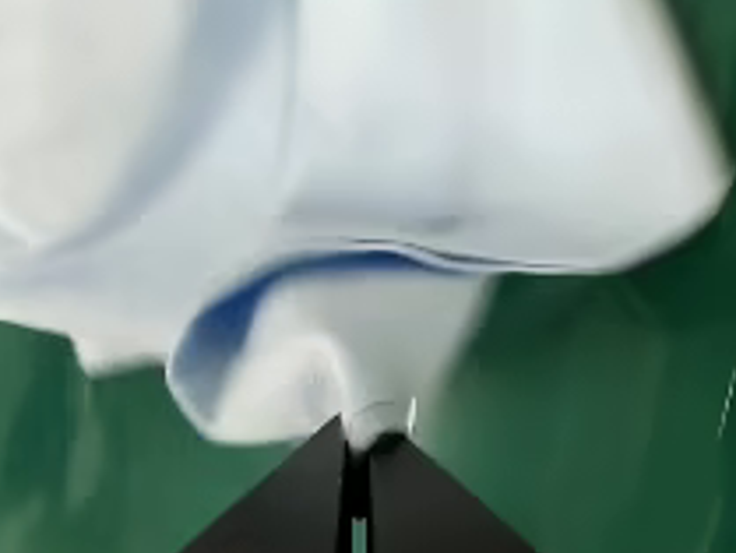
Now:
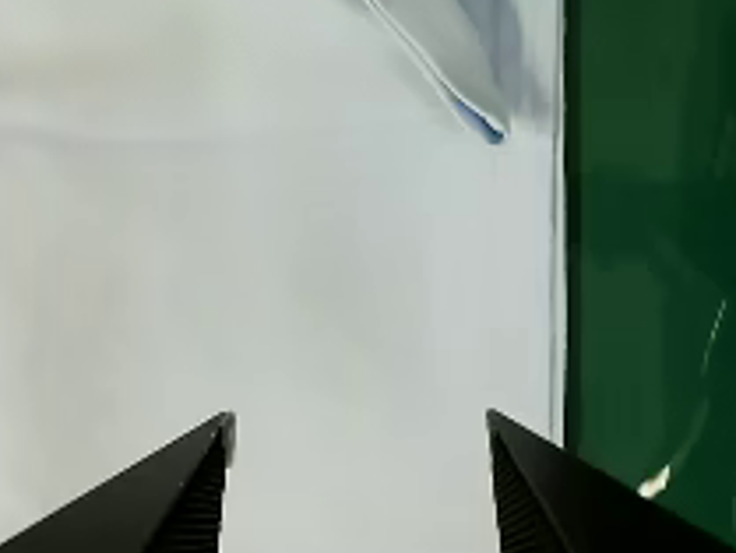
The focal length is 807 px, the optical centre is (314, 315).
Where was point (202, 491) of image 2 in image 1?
on the gripper
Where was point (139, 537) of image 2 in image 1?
on the gripper
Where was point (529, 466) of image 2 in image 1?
on the gripper
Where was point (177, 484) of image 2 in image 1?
on the gripper
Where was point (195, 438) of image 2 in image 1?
on the gripper
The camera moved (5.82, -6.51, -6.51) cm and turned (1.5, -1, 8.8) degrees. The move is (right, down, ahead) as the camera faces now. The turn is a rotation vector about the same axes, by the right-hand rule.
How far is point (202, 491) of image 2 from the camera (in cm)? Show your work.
Match in image 1: it moves with the camera, so can't triangulate
Depth by eye ~ 14.2 cm
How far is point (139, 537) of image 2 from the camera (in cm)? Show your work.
Match in image 1: it moves with the camera, so can't triangulate
Depth by eye ~ 11.3 cm
